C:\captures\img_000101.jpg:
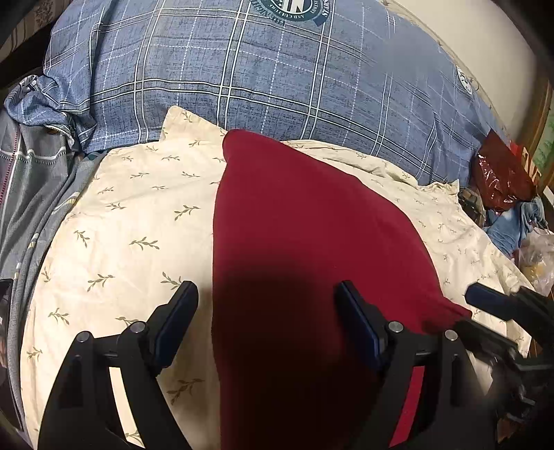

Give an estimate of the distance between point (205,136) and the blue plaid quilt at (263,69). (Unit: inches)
Around 5.9 inches.

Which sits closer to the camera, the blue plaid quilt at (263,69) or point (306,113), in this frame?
The blue plaid quilt at (263,69).

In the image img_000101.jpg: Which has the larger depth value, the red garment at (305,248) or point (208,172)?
Point (208,172).

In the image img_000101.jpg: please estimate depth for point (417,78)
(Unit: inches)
Around 11.7 inches.

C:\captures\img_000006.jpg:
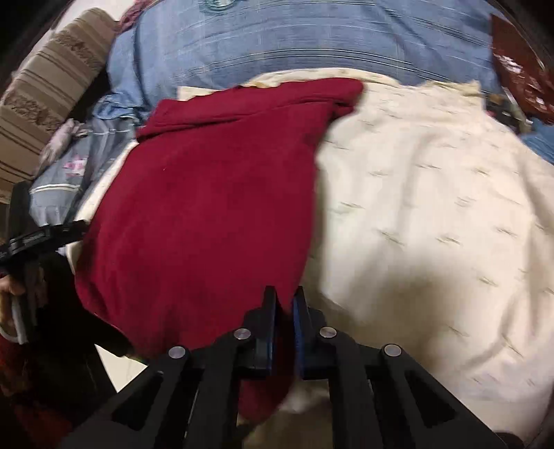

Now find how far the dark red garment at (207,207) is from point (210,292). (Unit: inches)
Around 2.7 inches.

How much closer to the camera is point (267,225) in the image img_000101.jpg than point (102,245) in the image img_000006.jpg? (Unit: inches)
1.9 inches.

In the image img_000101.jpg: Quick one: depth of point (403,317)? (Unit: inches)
Around 4.3 inches.

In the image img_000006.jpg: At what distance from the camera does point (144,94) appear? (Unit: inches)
Around 17.8 inches.

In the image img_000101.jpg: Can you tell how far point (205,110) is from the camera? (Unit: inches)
Around 11.5 inches.

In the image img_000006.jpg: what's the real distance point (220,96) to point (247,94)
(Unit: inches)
Around 2.3 inches.

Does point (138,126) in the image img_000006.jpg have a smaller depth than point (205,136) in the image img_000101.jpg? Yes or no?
No.

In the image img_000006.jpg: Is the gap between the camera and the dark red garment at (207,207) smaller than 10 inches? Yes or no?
Yes.

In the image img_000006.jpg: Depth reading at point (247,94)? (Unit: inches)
Around 10.8 inches.

